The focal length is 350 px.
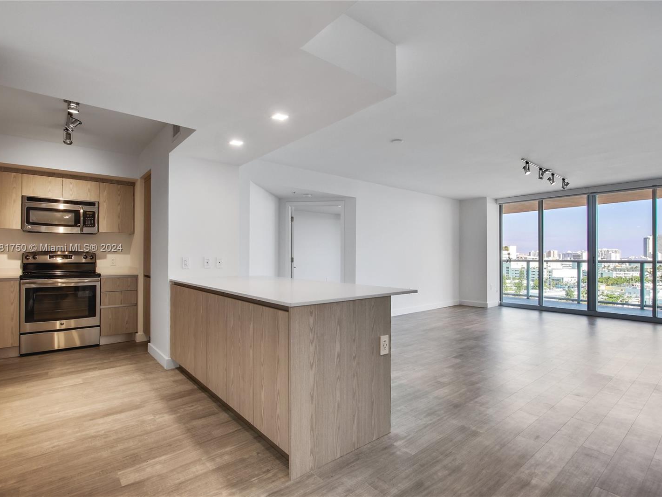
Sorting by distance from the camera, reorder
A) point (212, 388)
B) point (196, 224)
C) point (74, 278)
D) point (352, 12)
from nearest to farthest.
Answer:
point (352, 12)
point (212, 388)
point (196, 224)
point (74, 278)

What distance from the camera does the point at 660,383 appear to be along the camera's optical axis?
9.87 ft

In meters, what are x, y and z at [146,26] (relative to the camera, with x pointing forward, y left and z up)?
(1.56, 0.80, 0.96)

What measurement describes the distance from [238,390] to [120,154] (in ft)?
12.1

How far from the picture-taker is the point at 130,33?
1615 millimetres

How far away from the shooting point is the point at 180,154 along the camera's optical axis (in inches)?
137

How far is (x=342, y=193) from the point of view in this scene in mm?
5794

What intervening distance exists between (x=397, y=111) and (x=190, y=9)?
1.97m

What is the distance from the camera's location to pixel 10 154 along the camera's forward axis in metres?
3.97

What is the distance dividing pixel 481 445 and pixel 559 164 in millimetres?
4262

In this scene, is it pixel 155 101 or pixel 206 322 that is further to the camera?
pixel 206 322

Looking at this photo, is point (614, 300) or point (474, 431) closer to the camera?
point (474, 431)

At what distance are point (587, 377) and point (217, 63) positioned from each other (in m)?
3.94

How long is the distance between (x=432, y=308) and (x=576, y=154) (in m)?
4.01

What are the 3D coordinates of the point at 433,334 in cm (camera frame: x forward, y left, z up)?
(496, -148, -124)

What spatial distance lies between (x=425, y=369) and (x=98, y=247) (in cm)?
446

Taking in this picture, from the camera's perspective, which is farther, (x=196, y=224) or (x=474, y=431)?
(x=196, y=224)

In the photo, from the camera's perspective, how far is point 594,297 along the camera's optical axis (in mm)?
6453

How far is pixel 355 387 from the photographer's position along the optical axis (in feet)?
6.77

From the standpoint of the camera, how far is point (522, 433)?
2.19m

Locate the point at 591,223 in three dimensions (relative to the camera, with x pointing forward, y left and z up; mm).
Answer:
(6438, -4966, 473)

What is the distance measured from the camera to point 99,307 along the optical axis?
448cm

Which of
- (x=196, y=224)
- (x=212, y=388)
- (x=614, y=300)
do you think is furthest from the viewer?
(x=614, y=300)
